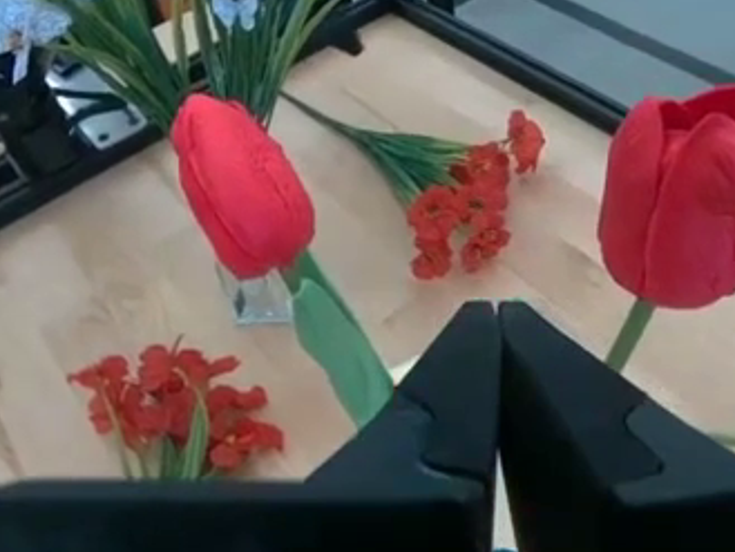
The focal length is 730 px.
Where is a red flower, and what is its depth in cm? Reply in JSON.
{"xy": [700, 155], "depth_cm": 12.4}
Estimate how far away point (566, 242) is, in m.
0.54
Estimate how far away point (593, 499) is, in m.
0.06
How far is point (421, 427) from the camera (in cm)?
6.6
